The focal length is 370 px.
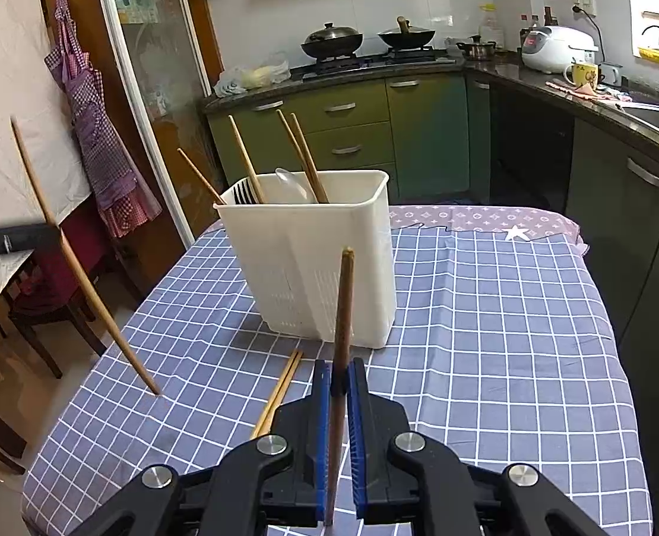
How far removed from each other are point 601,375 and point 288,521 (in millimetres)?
325

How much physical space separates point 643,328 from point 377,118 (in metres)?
1.44

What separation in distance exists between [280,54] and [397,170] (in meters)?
0.97

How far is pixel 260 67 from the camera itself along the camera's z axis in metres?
1.77

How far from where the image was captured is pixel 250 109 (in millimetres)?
1615

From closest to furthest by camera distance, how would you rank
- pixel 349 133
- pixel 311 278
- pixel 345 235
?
pixel 345 235
pixel 311 278
pixel 349 133

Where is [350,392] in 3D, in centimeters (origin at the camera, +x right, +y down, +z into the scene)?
(0.6, 3.5, 9.9)

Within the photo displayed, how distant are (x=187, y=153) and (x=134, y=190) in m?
0.32

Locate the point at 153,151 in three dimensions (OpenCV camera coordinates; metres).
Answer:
(-0.617, -0.416, 1.136)

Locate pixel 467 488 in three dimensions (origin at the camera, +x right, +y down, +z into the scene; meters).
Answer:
(0.028, 0.044, 0.060)

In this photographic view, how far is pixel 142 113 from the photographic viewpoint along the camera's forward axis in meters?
1.06

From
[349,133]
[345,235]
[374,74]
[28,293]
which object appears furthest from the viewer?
[349,133]

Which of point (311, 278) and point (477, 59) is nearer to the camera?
point (311, 278)

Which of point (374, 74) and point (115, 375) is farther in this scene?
point (374, 74)

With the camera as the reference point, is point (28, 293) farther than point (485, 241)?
Yes

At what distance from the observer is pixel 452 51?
68.48 inches

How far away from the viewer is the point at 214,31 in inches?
70.36

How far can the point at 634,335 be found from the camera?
65.5 centimetres

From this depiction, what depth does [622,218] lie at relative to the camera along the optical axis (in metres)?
0.67

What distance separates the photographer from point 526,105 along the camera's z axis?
1.03m

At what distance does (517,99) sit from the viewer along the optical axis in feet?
3.52

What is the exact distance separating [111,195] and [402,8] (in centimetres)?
184.4

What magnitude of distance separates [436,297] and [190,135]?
148.3 cm
